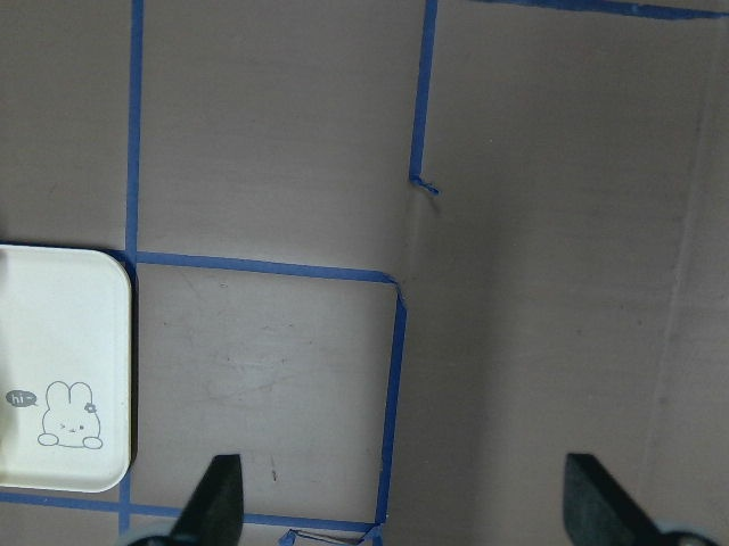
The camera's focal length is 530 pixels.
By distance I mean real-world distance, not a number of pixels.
How far from the spot at pixel (337,84) is the spot at pixel (494,182)? A rough figure will do.
approx. 6 inches
camera to the spot at pixel (521,488) distance pls
A rough figure will do.
approx. 19 inches
Has the spot at pixel (494,182) got more than 30 inches of space between it and the camera? (Y/N)
N
How far is the spot at pixel (89,292) from where the picture was taken? A rough figure will do.
approx. 18 inches
Camera distance of the spot at pixel (337,84)? A rough figure will do.
approx. 17 inches
How much distance separates the camera from the spot at pixel (598,34)? A rough figure will do.
approx. 17 inches
Measure how far the spot at pixel (521,488) and the spot at pixel (402,291) are from each other. A rough figure will do.
approx. 9 inches
